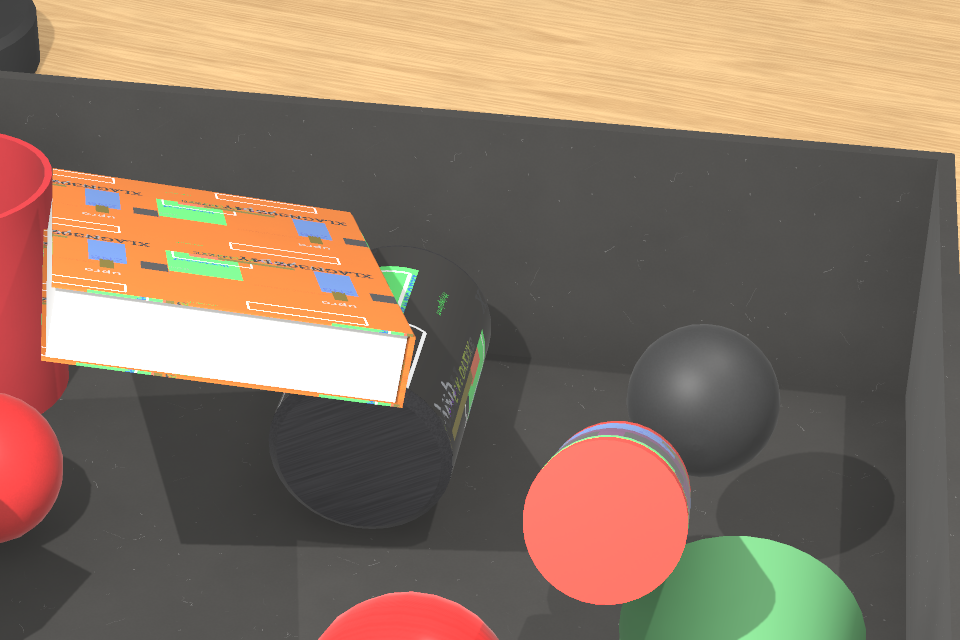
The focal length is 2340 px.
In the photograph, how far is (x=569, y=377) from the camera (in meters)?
1.041

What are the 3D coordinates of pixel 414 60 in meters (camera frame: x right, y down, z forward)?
(-0.037, -0.147, 1.328)

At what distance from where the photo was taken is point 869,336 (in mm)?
1022

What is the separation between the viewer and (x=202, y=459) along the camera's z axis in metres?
0.981

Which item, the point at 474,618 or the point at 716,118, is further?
the point at 716,118

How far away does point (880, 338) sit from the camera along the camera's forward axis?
3.351 ft

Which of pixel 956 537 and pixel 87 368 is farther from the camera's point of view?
pixel 87 368

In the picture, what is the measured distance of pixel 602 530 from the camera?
0.725 metres

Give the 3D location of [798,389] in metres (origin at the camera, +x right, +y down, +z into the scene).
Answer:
(0.141, 0.031, 1.036)

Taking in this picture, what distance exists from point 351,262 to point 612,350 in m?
0.189

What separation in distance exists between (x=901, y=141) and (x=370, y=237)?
0.355 m

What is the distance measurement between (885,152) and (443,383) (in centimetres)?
21.4

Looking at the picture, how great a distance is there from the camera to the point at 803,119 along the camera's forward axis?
4.177 ft

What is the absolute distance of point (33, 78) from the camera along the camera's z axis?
40.24 inches

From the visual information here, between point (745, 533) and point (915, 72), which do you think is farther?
point (915, 72)

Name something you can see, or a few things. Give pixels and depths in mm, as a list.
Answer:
- bottle (609, 513): 725 mm
- book (218, 291): 816 mm

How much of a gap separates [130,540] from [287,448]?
7.4 centimetres

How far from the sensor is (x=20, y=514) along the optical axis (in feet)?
2.961
